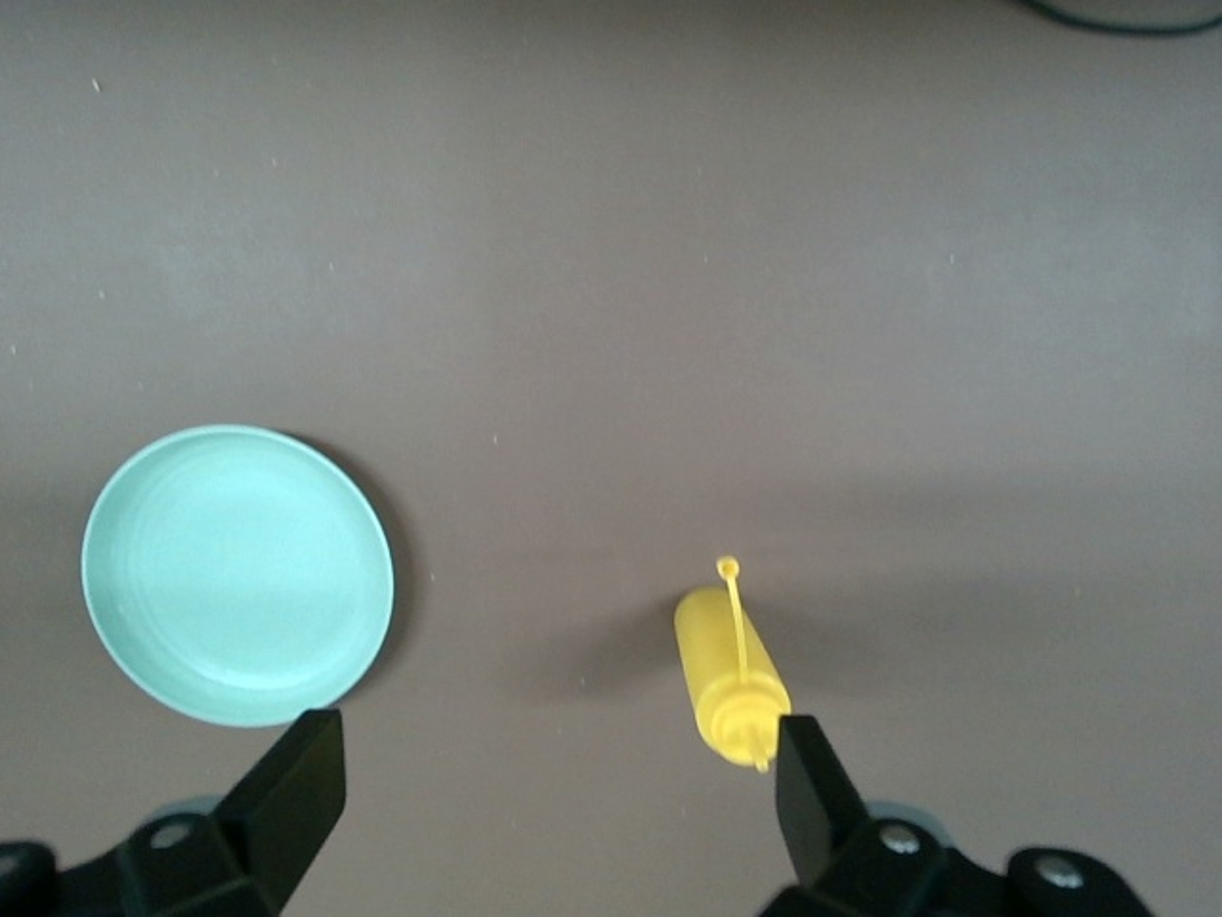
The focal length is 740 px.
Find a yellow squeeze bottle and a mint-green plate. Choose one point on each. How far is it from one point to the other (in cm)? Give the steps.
Yellow squeeze bottle: at (739, 698), depth ≈ 35.7 cm
Mint-green plate: at (239, 574), depth ≈ 49.1 cm
Offset across the image ≈ 31.4 cm
Depth offset = 49.1 − 35.7 = 13.4 cm
Total distance = √(offset across the image² + depth offset²) = √(31.4² + 13.4²) = 34.1 cm
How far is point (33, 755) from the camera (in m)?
0.514
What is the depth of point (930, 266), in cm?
47.2
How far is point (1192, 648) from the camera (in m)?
0.513
